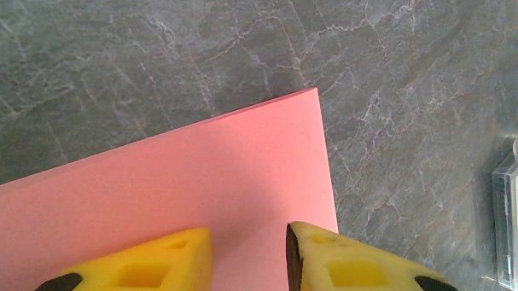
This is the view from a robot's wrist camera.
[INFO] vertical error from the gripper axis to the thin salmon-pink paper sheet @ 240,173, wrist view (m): up: 0.014
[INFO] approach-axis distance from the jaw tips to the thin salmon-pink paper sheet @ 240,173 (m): 0.012
